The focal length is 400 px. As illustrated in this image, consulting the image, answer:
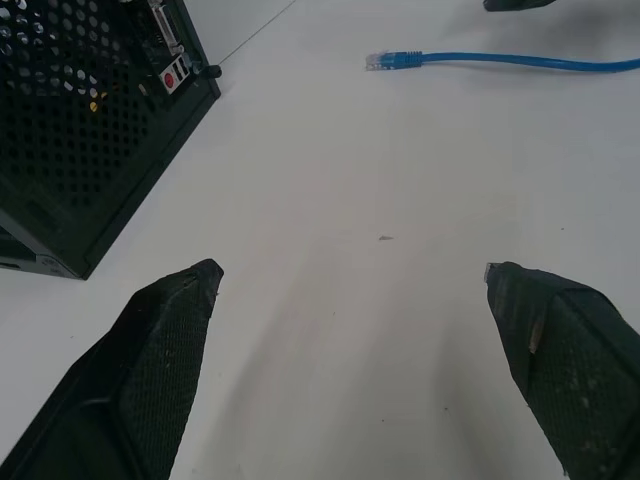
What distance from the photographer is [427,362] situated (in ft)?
0.48

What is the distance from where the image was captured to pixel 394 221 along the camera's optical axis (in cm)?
19.8

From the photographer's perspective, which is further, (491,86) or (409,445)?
(491,86)

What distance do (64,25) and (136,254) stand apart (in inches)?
4.85

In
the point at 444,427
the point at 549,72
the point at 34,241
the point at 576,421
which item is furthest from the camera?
the point at 549,72

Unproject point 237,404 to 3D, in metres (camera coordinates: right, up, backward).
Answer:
(-0.032, -0.063, -0.154)

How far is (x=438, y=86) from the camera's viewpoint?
0.855 feet

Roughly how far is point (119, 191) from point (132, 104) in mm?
55

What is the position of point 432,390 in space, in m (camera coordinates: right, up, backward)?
(0.040, -0.052, -0.138)

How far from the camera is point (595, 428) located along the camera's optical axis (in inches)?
2.48

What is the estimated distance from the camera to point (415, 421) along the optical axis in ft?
0.43

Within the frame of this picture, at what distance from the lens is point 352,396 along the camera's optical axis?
0.481ft

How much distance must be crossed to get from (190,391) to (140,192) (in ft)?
0.68

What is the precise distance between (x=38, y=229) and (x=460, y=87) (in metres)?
0.26

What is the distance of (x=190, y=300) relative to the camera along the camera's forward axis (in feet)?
0.27

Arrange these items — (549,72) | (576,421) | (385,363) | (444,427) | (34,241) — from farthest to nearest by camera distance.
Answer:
(549,72), (34,241), (385,363), (444,427), (576,421)

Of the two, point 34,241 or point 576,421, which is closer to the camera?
point 576,421

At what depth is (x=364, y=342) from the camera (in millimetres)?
160

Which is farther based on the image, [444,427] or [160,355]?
[444,427]

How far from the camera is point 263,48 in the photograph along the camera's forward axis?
0.36 m

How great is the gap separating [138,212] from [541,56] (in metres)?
0.28

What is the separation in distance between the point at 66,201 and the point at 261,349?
13.4cm

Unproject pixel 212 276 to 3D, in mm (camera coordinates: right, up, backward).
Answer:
(-27, -8, -99)
